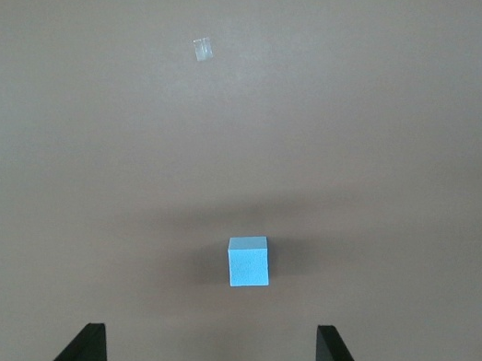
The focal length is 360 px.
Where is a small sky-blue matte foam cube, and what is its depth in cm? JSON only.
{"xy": [247, 250], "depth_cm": 53.0}
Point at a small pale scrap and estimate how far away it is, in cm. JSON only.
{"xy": [202, 45], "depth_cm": 53.0}
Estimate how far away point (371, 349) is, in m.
0.634
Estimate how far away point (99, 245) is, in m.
0.603
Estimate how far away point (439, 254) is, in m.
0.592
